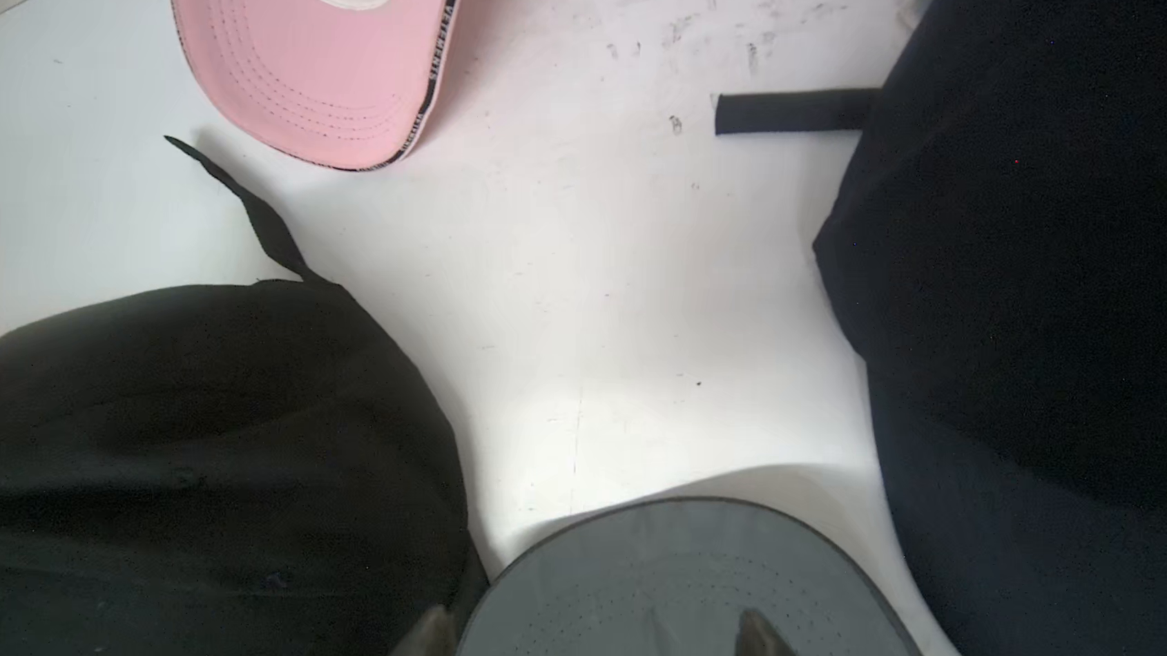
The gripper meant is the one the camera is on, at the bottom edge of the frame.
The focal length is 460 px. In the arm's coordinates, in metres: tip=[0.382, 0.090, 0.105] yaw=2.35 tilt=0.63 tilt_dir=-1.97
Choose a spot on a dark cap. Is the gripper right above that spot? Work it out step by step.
Dark cap: pixel (1065, 319)
Spot straight below the gripper: (648, 536)
Gap right in the image ~ 0.102 m
Gap up in the image ~ 0.062 m
Image right, in the arm's axes = (cos(yaw), sin(yaw)) = (cos(2.35), sin(2.35)) = (-0.703, 0.711)
Image up, in the arm's axes = (-sin(yaw), cos(yaw)) = (-0.711, -0.703)
Move = gap right * image right + gap up * image up = 0.102 * (-0.703, 0.711) + 0.062 * (-0.711, -0.703) = (-0.116, 0.029) m
New position = tip + move = (0.382, 0.090) + (-0.116, 0.029) = (0.266, 0.119) m
Distance to move = sqrt((-0.116)**2 + 0.029**2) = 0.120 m
Lined up (within 0.02 m)? 0.120 >= 0.02, so no
